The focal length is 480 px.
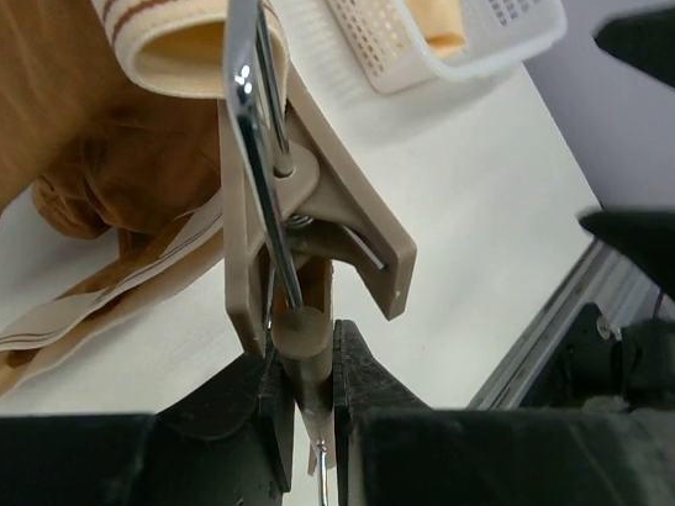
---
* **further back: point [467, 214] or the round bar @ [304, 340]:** point [467, 214]
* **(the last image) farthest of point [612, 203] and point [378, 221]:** point [612, 203]
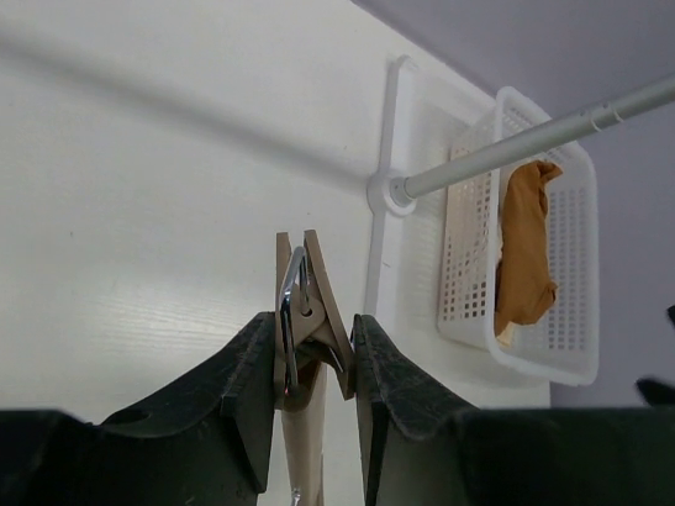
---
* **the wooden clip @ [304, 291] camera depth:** 14.4 cm
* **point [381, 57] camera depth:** 61.7 cm
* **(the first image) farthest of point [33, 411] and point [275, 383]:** point [33, 411]
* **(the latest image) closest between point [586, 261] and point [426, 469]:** point [426, 469]
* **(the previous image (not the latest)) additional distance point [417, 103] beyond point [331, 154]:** 44.9 cm
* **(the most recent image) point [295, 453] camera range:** 16.7 cm
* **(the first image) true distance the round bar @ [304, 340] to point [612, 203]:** 79.0 cm
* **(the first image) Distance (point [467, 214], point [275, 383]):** 48.1 cm
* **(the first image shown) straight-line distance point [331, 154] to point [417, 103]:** 48.0 cm
